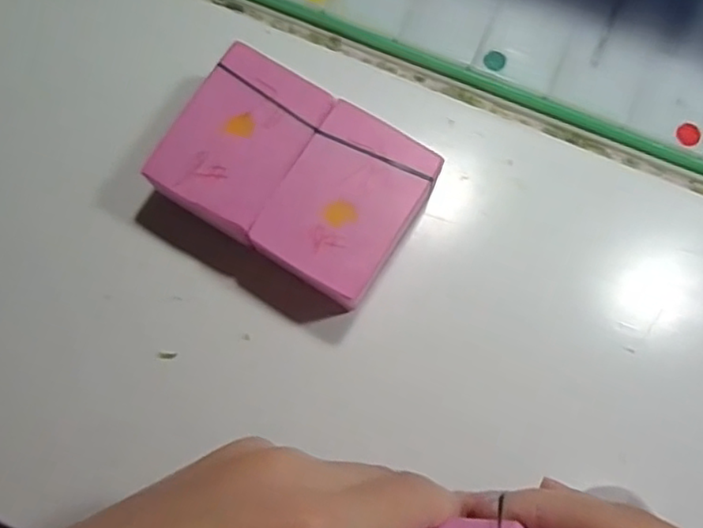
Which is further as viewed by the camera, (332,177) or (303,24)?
(303,24)

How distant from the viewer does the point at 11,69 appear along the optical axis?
304mm

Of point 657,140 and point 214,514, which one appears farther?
point 657,140

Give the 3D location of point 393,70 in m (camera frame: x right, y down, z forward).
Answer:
(0.021, -0.095, 0.310)

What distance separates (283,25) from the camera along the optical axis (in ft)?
1.03

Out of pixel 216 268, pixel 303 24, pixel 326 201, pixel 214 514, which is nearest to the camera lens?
pixel 214 514

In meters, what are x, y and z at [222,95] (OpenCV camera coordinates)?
(-0.055, -0.072, 0.270)

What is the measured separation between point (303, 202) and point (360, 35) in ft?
0.34

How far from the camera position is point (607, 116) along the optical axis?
0.29 m

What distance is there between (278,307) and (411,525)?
0.415 feet

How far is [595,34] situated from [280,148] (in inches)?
6.46

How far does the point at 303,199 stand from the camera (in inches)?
10.21

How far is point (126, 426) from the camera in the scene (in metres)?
0.27

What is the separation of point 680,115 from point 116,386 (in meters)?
0.28

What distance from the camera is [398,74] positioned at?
1.013 ft

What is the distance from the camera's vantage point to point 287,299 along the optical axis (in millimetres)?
277

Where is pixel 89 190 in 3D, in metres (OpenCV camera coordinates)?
(-0.122, -0.035, 0.296)

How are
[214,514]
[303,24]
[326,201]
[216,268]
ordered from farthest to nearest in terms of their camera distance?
[303,24] > [216,268] > [326,201] > [214,514]

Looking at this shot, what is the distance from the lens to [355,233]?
256mm

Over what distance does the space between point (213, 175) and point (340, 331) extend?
0.282ft

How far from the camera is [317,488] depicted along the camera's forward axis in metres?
0.17

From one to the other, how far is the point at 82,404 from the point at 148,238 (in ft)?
0.26

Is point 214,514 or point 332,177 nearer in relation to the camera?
point 214,514
